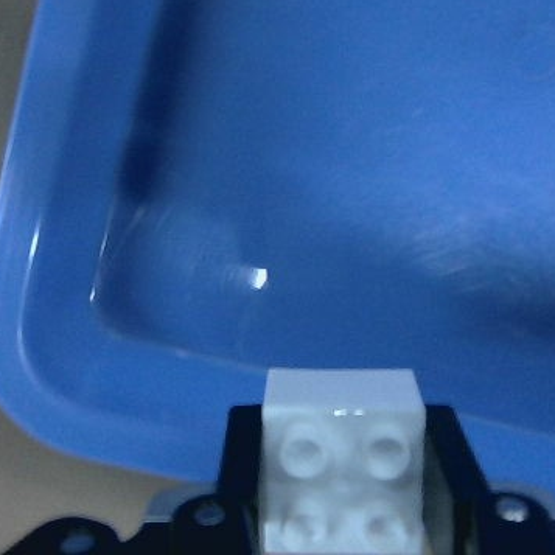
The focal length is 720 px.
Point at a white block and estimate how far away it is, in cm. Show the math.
Location: (341, 470)
Endpoints: (261, 461), (422, 461)
Apparent span = 422 - 261 = 161 px
Real span ≈ 2.9 cm
Depth = focal length × real span / apparent span = 720 × 2.9 / 161 = 13.0 cm
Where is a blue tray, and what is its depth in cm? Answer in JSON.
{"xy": [414, 89], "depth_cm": 21.9}
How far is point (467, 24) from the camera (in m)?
0.22
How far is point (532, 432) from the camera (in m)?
0.24
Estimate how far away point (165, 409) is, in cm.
23.2
